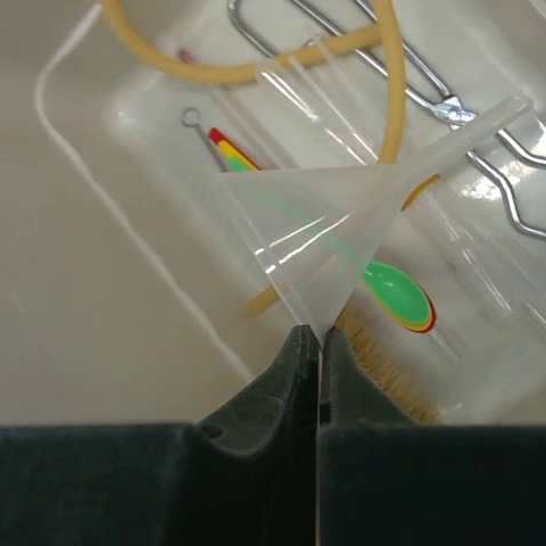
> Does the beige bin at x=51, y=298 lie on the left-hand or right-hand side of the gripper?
For the beige bin at x=51, y=298, it's left.
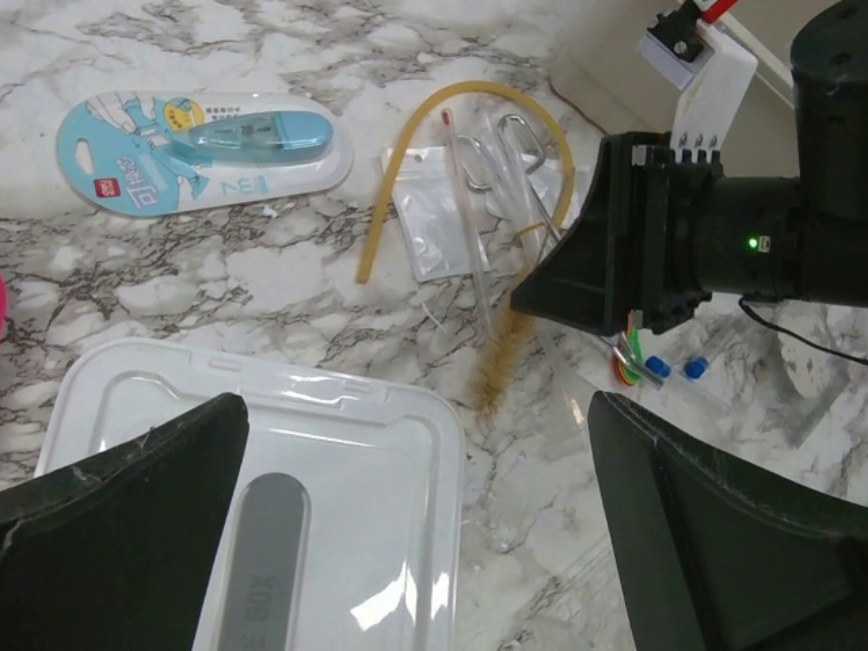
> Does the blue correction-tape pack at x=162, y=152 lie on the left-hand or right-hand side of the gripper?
For the blue correction-tape pack at x=162, y=152, it's left.
